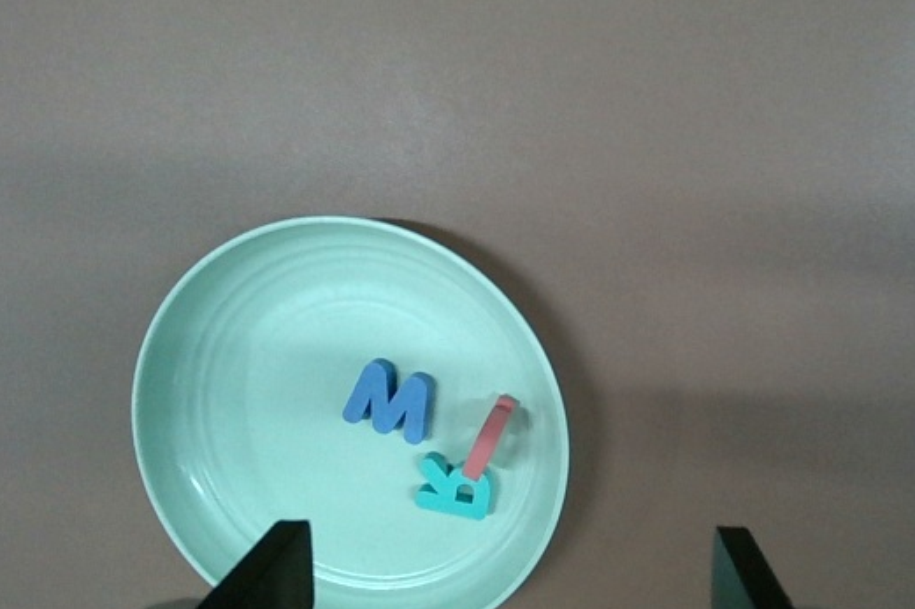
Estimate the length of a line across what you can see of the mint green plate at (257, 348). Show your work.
True size ~ 19.9 cm
Edge pixels: (155, 316), (548, 541)
Size in the image = sqrt((548 - 155)**2 + (541 - 316)**2) = 453 px
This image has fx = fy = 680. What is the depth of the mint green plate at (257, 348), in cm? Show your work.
Depth = focal length * true size / size in the image = 680 * 19.9 / 453 = 29.9 cm
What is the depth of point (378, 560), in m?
0.33
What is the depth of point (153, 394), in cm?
31.0
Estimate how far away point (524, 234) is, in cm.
30.1
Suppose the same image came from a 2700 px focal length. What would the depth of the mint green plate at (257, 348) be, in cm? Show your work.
Depth = focal length * true size / size in the image = 2700 * 19.9 / 453 = 118.6 cm
